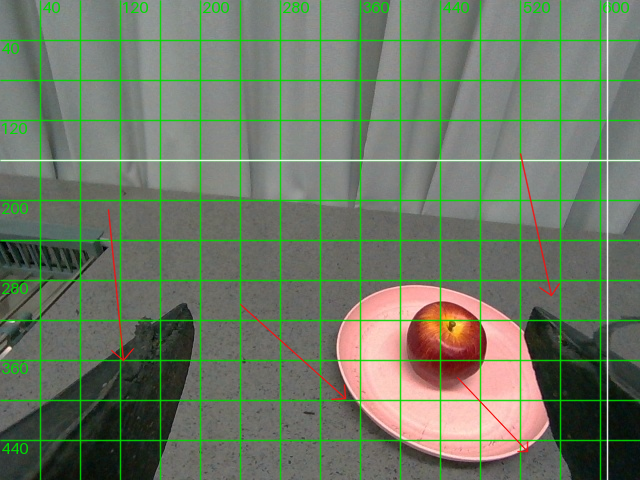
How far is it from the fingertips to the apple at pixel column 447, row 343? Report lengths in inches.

Approx. 12.2 inches.

